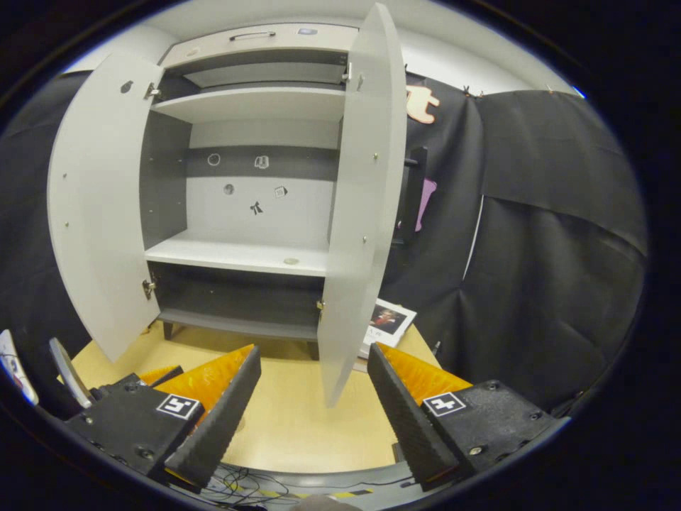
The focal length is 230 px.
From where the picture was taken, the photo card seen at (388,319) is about 69.4 cm away.
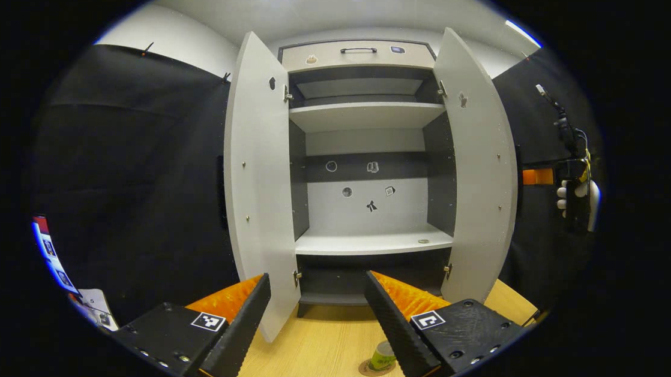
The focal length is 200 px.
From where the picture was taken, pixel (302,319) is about 50.0 cm away.
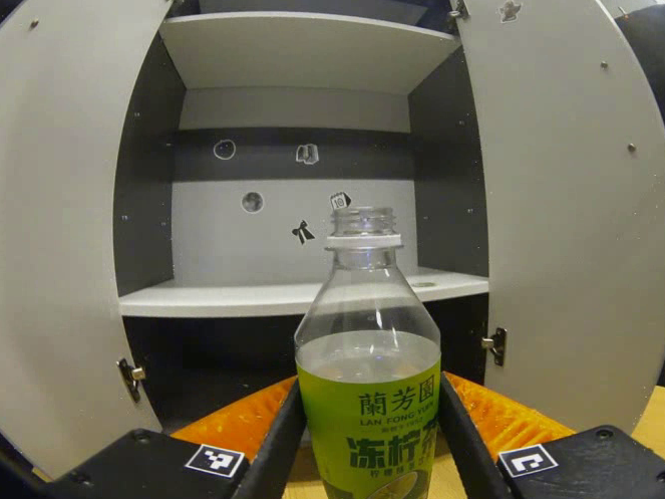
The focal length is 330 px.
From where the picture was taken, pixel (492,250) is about 37.7 cm away.
